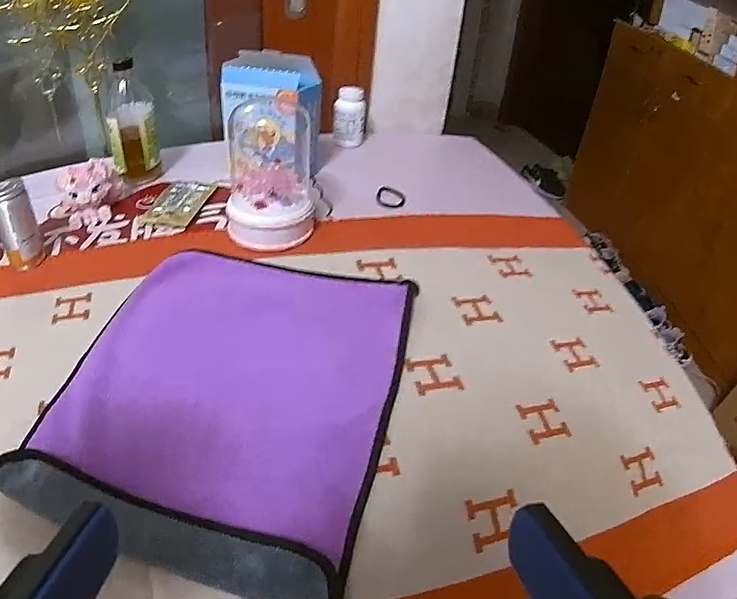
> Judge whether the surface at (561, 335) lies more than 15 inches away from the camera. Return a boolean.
true
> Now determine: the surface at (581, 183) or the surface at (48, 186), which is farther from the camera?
the surface at (581, 183)
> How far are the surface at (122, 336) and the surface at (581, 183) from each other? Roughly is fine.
91 inches
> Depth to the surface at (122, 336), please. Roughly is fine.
16 inches
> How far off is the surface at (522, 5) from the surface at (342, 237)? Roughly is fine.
126 inches
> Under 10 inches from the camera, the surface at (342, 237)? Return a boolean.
false
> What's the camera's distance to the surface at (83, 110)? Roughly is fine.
28 inches
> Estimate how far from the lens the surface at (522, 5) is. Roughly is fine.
109 inches
